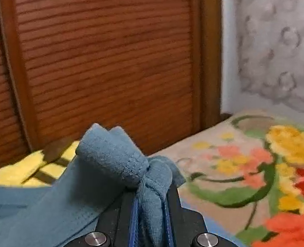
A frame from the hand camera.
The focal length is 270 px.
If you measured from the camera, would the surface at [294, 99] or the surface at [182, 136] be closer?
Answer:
the surface at [182, 136]
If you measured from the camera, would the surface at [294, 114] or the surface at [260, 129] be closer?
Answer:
the surface at [260, 129]
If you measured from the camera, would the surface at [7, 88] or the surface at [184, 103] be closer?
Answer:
the surface at [7, 88]
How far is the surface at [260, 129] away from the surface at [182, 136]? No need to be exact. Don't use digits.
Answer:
thirty-four centimetres
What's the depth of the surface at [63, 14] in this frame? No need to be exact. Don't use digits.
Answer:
sixty-five centimetres
